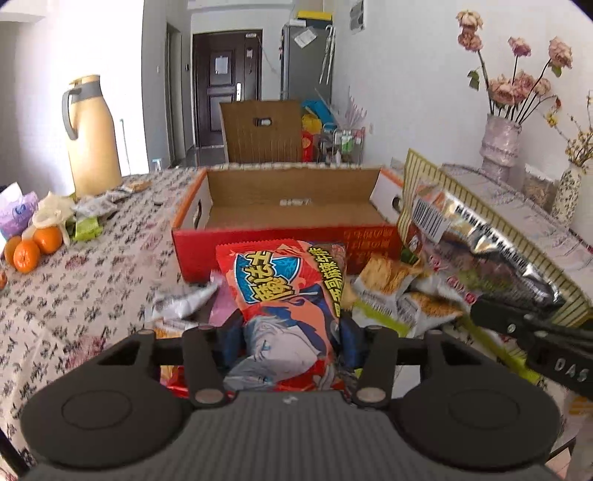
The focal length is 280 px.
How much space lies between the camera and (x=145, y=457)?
0.114ft

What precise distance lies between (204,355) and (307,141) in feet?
6.690

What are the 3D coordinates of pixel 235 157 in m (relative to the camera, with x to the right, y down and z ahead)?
(-0.250, -0.407, 1.180)

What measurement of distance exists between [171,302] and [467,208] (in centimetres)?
24.8

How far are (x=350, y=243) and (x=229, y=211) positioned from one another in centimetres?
25.0

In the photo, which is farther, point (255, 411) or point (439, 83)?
point (439, 83)

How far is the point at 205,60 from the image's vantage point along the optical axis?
144.85 inches

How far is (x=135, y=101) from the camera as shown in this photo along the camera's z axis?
2103 millimetres

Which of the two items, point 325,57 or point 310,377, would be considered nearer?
point 310,377

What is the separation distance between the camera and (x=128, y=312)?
0.254 meters

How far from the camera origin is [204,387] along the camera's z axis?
2.46 inches

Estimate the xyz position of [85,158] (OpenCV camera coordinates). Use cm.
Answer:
(-49.0, -21.2, 50.1)

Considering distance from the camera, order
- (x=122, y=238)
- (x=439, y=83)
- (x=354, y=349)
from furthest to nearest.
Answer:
(x=439, y=83), (x=122, y=238), (x=354, y=349)

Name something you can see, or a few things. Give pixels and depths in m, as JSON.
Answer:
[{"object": "red-orange snack packet", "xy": [287, 295], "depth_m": 0.135}, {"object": "open red cardboard box", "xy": [289, 207], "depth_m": 0.489}]

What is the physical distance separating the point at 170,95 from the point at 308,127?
2.132 metres

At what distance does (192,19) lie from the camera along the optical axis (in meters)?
3.160

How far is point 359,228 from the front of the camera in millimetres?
285

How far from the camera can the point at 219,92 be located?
4.029 metres
